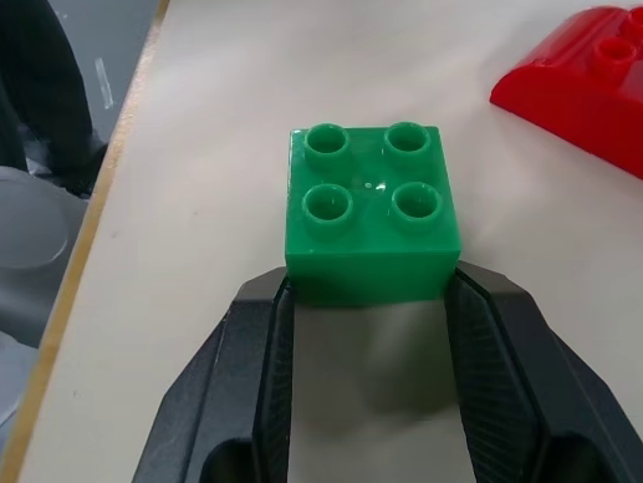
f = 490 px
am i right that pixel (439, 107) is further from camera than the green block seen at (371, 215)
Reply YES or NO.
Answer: YES.
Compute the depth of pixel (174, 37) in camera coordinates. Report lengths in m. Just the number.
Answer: 0.163
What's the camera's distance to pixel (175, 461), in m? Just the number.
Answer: 0.058
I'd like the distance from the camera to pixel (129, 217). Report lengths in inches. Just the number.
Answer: 4.7
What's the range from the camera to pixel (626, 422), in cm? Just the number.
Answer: 5.8
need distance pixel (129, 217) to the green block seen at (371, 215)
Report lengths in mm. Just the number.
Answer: 64
